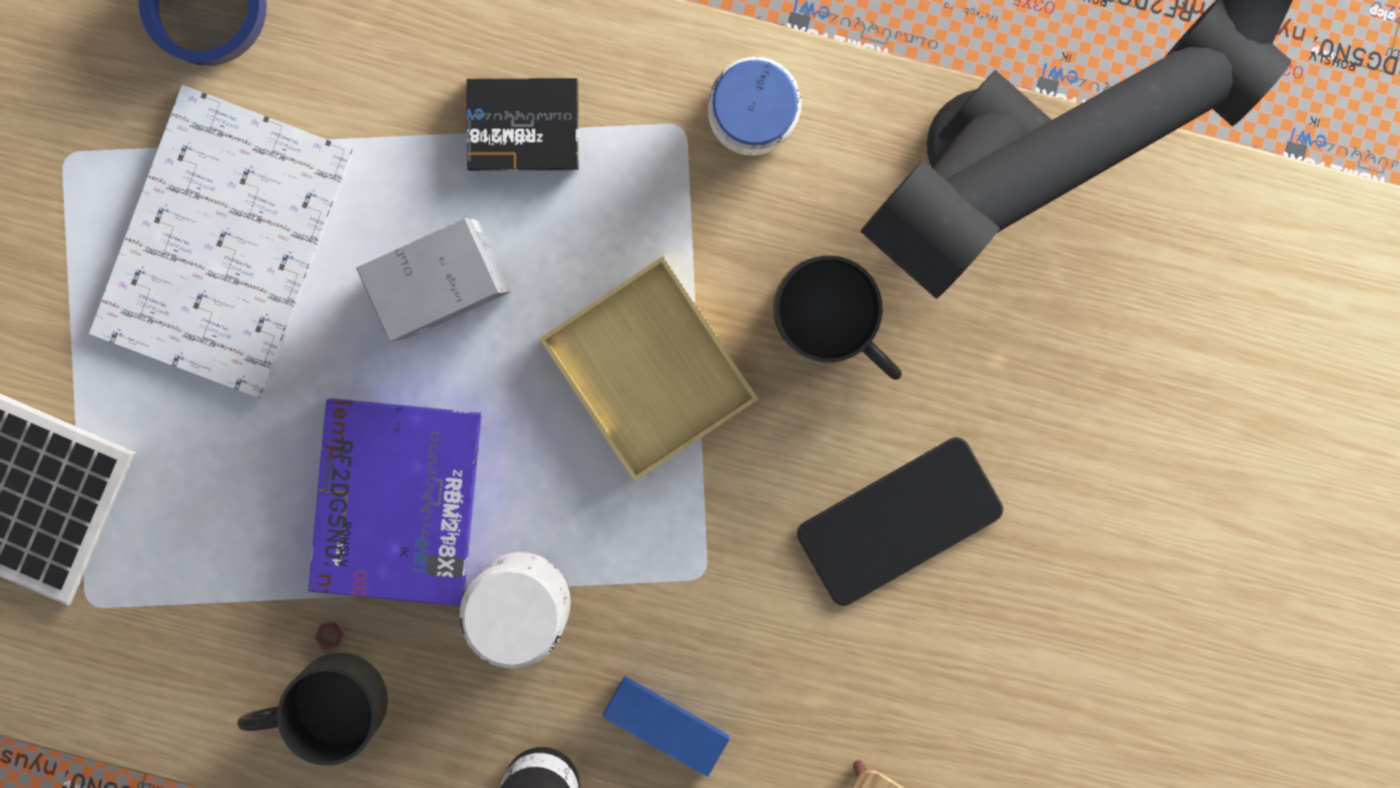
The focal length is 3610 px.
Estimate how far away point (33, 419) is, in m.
2.810
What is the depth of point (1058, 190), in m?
2.488
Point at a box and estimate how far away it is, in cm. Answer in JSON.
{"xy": [433, 279], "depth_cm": 265.6}
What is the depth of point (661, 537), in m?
2.827
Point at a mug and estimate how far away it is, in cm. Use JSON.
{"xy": [831, 312], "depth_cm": 281.8}
